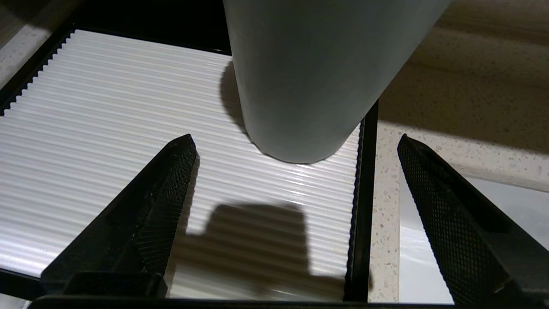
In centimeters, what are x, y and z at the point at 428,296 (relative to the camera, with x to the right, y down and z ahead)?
(10.9, 9.7, 19.3)

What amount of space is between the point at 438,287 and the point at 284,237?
0.476ft

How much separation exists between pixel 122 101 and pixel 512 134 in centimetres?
30.6

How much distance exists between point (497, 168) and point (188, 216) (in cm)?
24.4

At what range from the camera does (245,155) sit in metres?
0.145

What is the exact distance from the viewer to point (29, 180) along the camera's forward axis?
135mm

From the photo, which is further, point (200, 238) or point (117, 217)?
point (200, 238)

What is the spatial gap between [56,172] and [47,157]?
0.036 ft

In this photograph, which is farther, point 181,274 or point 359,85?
point 181,274

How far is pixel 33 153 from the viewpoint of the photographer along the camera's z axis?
5.58 inches

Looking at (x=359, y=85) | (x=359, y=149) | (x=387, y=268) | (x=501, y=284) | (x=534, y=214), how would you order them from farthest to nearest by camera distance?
(x=534, y=214) → (x=387, y=268) → (x=359, y=149) → (x=359, y=85) → (x=501, y=284)

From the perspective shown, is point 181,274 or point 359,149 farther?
point 359,149

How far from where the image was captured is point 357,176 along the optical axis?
141 mm

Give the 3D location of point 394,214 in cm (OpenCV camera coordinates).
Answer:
(9.0, 4.1, 20.5)

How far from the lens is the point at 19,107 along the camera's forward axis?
155mm

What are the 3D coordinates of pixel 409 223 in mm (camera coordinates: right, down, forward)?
(105, 50, 214)

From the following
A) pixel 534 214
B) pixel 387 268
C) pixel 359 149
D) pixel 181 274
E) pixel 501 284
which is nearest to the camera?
pixel 501 284

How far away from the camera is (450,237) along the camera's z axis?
7.9 centimetres

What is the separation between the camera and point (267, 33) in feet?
0.242

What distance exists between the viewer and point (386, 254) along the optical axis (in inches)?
7.57

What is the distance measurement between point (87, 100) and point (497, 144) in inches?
12.17

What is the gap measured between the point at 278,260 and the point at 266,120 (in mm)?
61

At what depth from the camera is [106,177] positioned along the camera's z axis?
137 millimetres
